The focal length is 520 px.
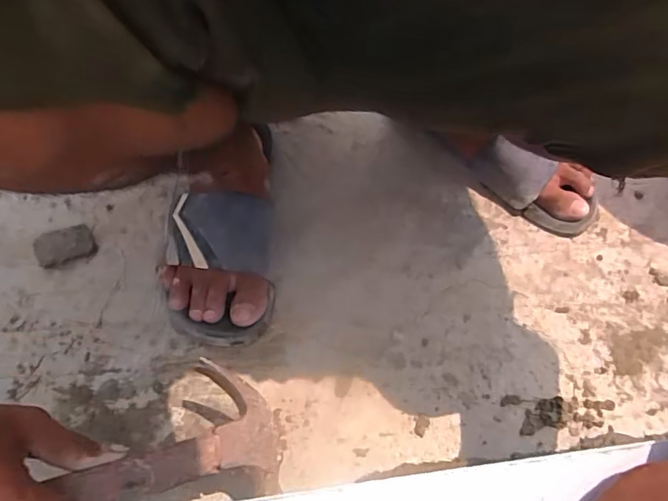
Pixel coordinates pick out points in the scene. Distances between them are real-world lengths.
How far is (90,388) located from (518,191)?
1.632ft

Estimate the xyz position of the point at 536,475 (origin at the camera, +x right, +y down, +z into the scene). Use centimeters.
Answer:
(9.9, 11.0, 25.2)

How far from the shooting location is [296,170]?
0.643m

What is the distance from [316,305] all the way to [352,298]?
0.131 ft

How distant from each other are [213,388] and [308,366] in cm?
9.1

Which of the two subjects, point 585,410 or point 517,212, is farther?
point 517,212

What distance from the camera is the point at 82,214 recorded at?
23.67 inches

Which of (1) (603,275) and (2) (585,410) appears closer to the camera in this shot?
(2) (585,410)

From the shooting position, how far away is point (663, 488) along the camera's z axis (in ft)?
0.734

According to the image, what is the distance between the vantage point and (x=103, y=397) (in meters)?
0.487

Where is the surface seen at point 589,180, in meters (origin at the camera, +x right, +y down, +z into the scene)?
(0.304, -0.084, 0.612)

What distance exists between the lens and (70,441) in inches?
13.94

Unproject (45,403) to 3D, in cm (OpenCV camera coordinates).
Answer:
(-26.1, 13.8, 48.1)

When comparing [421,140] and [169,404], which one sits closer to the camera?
[169,404]

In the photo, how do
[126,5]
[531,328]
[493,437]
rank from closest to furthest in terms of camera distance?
[126,5], [493,437], [531,328]

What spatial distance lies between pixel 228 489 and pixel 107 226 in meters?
0.319

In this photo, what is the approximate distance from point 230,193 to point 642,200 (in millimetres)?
513

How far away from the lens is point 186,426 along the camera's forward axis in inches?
18.69

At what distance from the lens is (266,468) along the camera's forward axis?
0.392 meters

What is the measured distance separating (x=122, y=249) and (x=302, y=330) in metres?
0.220

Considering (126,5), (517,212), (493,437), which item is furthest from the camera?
(517,212)

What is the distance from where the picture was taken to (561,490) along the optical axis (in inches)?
9.84

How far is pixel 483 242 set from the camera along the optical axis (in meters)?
0.605
